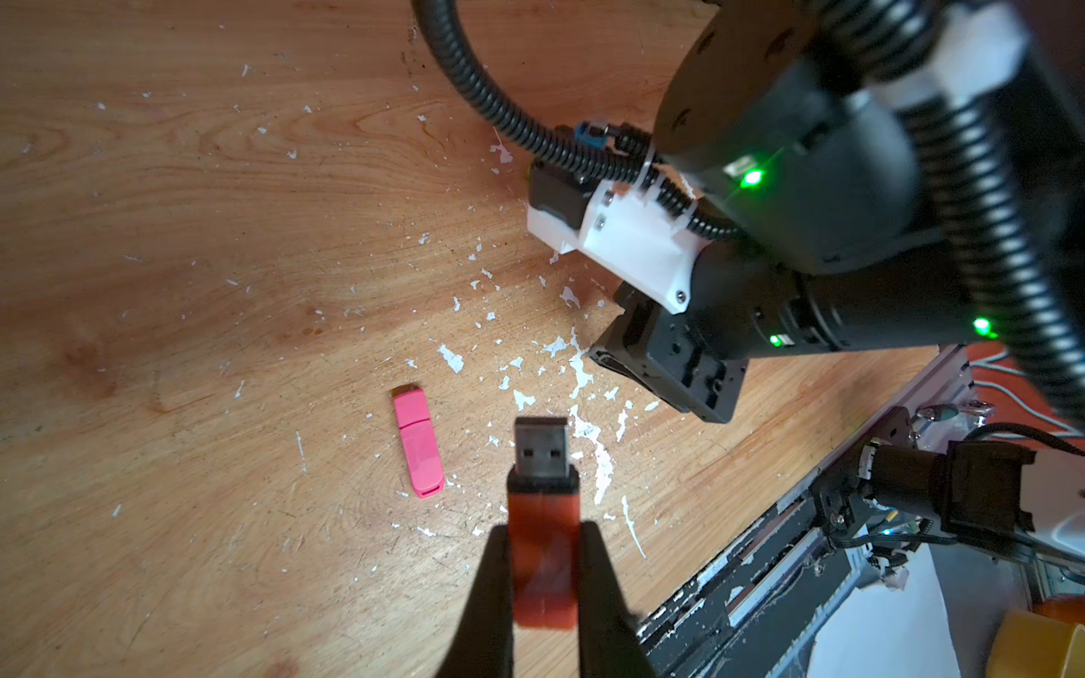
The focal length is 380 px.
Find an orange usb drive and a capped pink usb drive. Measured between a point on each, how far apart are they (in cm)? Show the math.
Orange usb drive: at (542, 506), depth ≈ 8.1 cm
Capped pink usb drive: at (418, 442), depth ≈ 22.5 cm
Difference across the image ≈ 8.1 cm
Depth difference = 22.5 − 8.1 = 14.4 cm
Total distance = √(difference across the image² + depth difference²) = √(8.1² + 14.4²) = 16.5 cm
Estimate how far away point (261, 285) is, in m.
0.206
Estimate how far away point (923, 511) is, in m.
0.371
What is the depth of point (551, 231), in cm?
20.5
